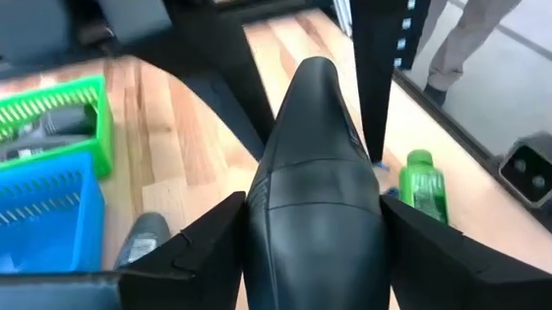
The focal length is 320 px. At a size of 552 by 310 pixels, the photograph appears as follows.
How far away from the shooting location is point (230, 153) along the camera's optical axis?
1.118 ft

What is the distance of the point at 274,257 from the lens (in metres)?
0.077

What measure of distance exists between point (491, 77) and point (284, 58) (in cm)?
171.8

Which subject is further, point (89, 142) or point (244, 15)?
point (244, 15)

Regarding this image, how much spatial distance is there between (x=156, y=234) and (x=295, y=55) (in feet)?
1.043

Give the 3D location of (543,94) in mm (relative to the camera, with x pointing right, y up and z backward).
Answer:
(1361, 305, -1571)

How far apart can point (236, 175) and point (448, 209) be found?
0.198 meters

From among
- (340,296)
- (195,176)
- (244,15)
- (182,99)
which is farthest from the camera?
(244,15)

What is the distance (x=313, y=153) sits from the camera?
3.54 inches

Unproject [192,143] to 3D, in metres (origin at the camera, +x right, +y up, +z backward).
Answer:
(-0.093, 0.013, -0.356)

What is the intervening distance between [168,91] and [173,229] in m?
0.212

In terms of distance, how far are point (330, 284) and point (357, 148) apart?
0.140 ft

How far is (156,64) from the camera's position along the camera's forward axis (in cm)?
10.6

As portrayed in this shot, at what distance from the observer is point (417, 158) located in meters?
0.286

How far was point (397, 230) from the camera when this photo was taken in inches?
3.38

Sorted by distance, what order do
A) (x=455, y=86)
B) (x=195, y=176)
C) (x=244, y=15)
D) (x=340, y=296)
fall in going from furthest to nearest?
(x=455, y=86) → (x=244, y=15) → (x=195, y=176) → (x=340, y=296)

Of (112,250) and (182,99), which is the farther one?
(182,99)

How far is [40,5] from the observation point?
0.314 ft

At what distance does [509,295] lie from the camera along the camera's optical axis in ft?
0.162

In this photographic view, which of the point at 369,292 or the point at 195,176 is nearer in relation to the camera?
the point at 369,292

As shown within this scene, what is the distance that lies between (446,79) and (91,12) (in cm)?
176.1

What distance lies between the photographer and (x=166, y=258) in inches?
2.50

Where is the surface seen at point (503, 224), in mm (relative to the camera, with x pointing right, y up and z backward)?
(191, -59, -262)
